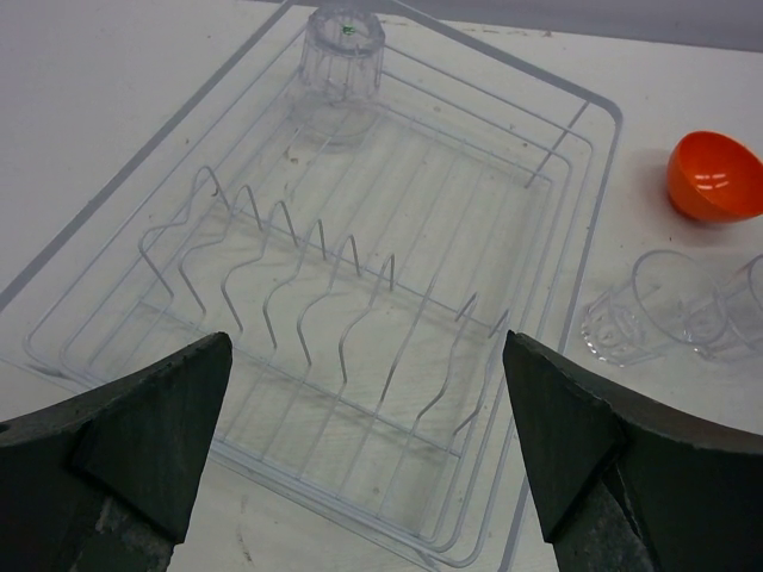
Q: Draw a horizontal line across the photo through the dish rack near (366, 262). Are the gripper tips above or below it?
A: Below.
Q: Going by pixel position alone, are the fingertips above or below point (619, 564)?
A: Above.
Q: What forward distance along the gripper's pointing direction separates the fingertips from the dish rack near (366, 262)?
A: 221 millimetres.
